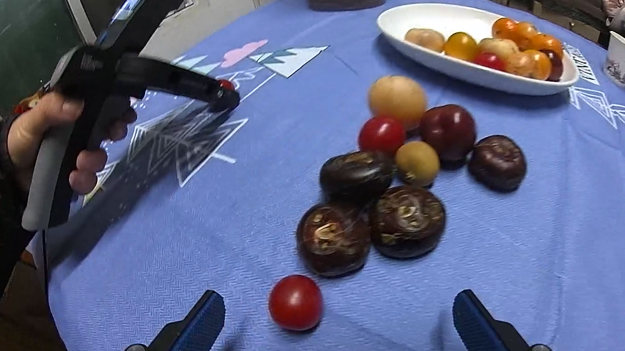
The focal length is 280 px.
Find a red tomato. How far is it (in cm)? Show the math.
Pixel: (295, 300)
Edge pixels: (268, 302), (322, 302)
Size in the image = 322 − 268 = 54 px
Actual size ≈ 2.5 cm
Distance = focal length × actual size / size in the image = 280 × 2.5 / 54 = 13.0 cm
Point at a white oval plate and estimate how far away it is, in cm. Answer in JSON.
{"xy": [447, 20], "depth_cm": 33.0}
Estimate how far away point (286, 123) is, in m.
0.233
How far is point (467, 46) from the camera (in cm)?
22.2
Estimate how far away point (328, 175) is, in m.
0.153
